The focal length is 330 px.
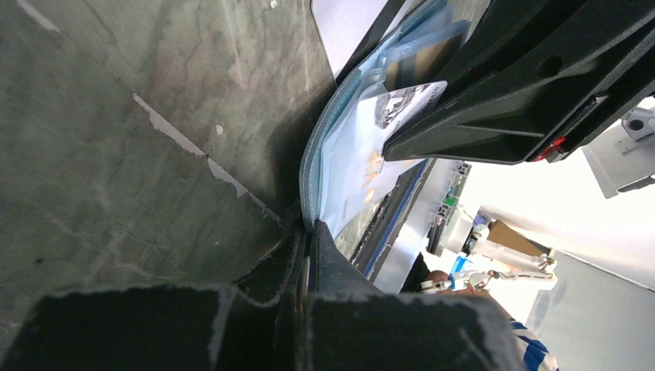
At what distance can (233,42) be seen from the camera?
0.082 meters

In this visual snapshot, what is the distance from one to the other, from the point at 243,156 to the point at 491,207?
2.383 metres

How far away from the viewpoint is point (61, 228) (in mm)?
65

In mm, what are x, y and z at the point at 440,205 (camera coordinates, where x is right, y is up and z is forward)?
(270, -43, 788)

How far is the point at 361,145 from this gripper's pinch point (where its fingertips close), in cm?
4.4

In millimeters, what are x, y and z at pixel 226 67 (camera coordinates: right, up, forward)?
(-25, 30, 84)

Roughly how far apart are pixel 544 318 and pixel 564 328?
0.406 feet

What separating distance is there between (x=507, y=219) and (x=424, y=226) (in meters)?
1.954

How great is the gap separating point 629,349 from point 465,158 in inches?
112.17

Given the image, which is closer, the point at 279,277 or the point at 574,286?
the point at 279,277

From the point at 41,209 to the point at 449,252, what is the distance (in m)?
1.102

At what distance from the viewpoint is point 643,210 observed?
1.399m

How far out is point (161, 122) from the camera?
74 mm

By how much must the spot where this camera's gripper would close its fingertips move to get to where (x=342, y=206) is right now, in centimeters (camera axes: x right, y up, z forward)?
(1.4, 0.8, 2.1)

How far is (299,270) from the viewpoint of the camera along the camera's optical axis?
0.294 ft

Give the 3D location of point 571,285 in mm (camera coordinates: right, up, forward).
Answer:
(1691, -675, 2272)

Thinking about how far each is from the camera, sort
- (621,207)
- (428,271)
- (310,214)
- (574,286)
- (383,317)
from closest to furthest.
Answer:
(383,317), (310,214), (428,271), (621,207), (574,286)

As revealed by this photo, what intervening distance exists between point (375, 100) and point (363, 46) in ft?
0.073

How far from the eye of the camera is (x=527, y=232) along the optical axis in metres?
2.285

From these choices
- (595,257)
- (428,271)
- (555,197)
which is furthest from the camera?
(595,257)

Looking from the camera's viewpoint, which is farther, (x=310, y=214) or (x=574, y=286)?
(x=574, y=286)

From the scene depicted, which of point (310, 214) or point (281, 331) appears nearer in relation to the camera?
point (281, 331)

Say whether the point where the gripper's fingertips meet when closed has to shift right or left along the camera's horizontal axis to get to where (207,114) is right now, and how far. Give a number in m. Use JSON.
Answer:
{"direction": "left", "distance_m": 0.024}

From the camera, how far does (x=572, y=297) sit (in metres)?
2.249

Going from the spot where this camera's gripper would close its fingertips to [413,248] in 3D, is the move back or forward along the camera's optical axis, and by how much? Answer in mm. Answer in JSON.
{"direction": "forward", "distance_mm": 471}

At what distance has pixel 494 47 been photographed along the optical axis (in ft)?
0.495

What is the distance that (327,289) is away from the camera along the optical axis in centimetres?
7.6
